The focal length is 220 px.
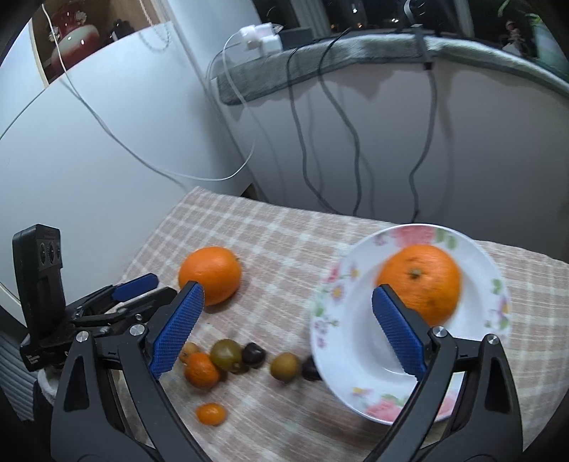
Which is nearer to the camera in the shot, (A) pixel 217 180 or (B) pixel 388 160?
(B) pixel 388 160

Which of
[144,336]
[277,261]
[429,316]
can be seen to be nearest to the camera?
[144,336]

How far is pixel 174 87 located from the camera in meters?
0.358

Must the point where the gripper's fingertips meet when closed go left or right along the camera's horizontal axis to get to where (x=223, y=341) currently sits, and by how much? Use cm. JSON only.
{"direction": "left", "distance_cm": 6.1}

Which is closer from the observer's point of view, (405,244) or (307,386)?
(307,386)

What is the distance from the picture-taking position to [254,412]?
14.5 cm

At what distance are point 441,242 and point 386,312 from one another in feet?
0.429

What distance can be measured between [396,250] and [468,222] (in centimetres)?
31.6

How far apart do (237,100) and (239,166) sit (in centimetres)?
20.3

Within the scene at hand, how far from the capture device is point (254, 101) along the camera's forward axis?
40.1 centimetres

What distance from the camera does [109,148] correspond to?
0.285 meters

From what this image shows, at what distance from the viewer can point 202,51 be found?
0.366 meters

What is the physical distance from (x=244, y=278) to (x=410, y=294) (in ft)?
0.613

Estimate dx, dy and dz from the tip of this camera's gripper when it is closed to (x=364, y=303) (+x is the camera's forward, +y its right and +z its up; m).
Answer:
(0.051, 0.069, -0.034)

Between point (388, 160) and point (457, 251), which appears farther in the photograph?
point (388, 160)

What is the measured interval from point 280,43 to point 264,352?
1.494ft

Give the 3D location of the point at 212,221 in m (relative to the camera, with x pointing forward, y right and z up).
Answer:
(0.351, -0.124, 0.006)

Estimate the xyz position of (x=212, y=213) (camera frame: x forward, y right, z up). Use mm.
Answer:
(363, -128, 19)

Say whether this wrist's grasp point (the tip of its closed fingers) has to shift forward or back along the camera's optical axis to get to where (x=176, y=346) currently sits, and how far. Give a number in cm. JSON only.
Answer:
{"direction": "back", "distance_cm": 5.6}

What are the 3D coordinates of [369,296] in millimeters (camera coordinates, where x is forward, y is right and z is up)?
(183, 76, -66)

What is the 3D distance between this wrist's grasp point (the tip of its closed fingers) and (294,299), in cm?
9.7

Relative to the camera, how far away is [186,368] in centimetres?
16.1

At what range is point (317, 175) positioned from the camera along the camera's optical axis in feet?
1.606

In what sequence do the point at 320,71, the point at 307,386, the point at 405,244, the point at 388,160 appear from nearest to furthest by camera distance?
the point at 307,386 < the point at 405,244 < the point at 320,71 < the point at 388,160

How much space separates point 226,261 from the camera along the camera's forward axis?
0.731 feet

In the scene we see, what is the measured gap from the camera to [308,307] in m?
0.207

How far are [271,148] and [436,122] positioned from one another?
0.360 m
